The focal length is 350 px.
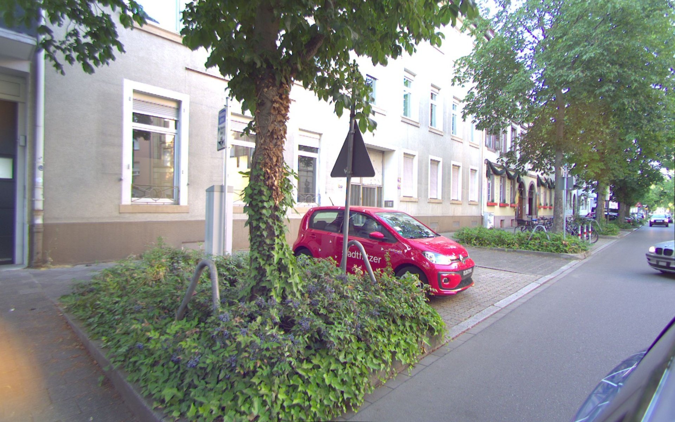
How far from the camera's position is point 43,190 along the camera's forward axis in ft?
21.5

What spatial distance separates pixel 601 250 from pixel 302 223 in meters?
12.4

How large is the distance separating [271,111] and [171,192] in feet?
20.6

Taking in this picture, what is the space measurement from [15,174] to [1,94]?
1.43 meters

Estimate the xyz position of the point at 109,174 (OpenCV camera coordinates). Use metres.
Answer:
(-4.73, -0.66, 7.39)

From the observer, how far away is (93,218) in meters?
7.20

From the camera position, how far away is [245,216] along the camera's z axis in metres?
9.78

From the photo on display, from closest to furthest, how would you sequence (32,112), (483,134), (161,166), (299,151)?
(32,112) → (161,166) → (299,151) → (483,134)

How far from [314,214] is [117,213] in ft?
14.0

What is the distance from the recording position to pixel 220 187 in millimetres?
35201

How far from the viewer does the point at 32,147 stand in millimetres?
6475

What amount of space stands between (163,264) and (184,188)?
410cm

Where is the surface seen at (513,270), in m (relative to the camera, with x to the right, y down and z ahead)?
(4.42, 1.49, 8.52)

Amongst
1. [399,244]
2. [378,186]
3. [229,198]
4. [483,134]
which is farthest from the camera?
[229,198]

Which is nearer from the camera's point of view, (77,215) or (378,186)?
(77,215)

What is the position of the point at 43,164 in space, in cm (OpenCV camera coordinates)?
(-545, -77, 657)

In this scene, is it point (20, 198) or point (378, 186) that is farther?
point (378, 186)

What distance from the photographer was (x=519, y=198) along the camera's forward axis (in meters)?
27.6

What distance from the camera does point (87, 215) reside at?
7.12 m

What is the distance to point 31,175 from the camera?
648 cm

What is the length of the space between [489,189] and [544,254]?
1244 centimetres

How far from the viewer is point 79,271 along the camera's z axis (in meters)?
6.33

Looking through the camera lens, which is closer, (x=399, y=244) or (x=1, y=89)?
(x=399, y=244)
